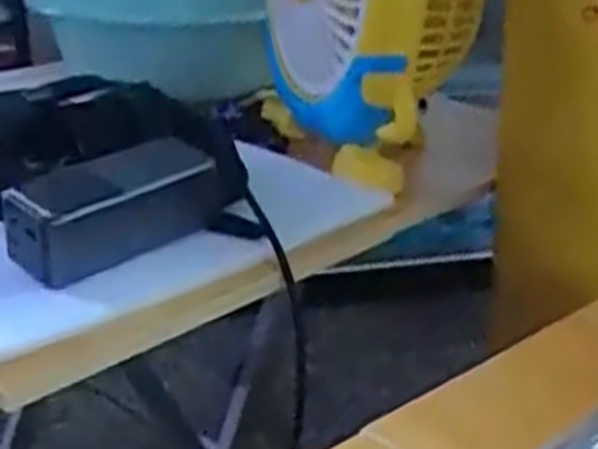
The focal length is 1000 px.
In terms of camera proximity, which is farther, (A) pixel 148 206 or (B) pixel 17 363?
(A) pixel 148 206

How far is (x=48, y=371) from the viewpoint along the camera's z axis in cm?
53.7

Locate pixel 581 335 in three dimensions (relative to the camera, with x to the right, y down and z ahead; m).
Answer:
(0.152, 0.060, 0.529)

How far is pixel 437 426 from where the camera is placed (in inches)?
19.06

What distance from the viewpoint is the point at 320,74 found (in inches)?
30.38

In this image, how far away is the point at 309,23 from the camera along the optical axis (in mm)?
772

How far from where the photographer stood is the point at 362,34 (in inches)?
28.58

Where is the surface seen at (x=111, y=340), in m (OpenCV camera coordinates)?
(-0.101, 0.063, 0.556)

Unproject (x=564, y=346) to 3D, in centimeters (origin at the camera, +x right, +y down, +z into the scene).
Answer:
(14.1, 6.5, 52.4)

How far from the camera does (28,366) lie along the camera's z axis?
53.2 centimetres

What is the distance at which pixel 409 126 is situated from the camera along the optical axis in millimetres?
745

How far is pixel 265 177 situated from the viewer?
0.79 m

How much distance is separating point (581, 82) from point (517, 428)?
27.1 centimetres

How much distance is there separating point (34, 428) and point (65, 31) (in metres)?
0.44

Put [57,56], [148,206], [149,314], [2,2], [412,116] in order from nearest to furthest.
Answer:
[149,314], [148,206], [412,116], [57,56], [2,2]

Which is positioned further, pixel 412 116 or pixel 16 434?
pixel 16 434

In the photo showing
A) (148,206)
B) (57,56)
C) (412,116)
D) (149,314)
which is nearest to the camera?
(149,314)

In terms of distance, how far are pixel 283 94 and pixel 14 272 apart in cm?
33.6

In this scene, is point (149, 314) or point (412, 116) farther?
point (412, 116)

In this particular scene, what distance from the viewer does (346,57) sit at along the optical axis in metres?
0.74

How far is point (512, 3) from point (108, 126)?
31.1 centimetres

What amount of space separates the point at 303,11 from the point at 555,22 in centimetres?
20.9

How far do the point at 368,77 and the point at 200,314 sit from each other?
0.21m
